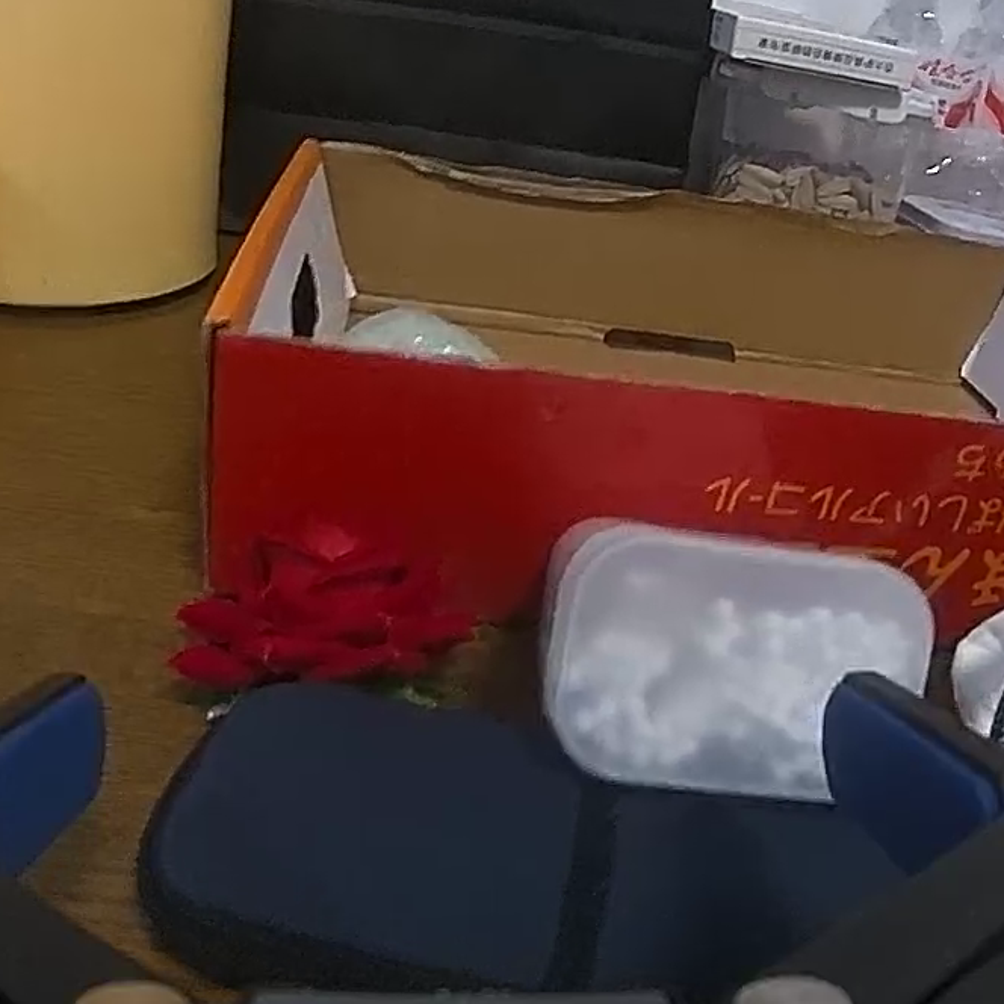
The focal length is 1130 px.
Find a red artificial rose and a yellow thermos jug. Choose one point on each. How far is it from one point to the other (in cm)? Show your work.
Red artificial rose: at (318, 614), depth ≈ 22.2 cm
Yellow thermos jug: at (91, 2), depth ≈ 39.7 cm
Gap across the image ≈ 22.7 cm
Depth gap = 39.7 - 22.2 = 17.5 cm
Total distance = √(gap across the image² + depth gap²) = √(22.7² + 17.5²) = 28.7 cm
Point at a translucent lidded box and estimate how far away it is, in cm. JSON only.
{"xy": [726, 667], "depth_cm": 18.4}
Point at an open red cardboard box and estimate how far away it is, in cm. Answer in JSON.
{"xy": [628, 440], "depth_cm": 25.4}
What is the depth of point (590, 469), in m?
0.257
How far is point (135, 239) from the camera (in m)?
0.442
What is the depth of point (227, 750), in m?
0.187
